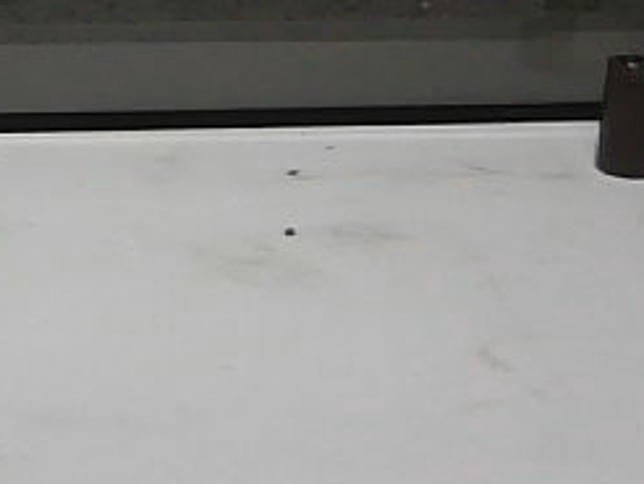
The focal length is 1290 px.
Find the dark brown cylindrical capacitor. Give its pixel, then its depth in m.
(637, 92), 0.575 m
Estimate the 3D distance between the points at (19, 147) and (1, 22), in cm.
6.2
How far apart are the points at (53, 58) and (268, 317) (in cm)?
23.1
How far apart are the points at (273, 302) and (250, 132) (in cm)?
17.9
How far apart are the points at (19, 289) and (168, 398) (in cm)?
10.2
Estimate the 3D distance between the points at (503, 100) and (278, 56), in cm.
11.8
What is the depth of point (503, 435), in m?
0.41
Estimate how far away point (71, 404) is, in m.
0.43
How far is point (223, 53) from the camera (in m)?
0.66
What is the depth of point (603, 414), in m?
0.42
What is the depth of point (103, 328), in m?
0.48
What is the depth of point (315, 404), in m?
0.43
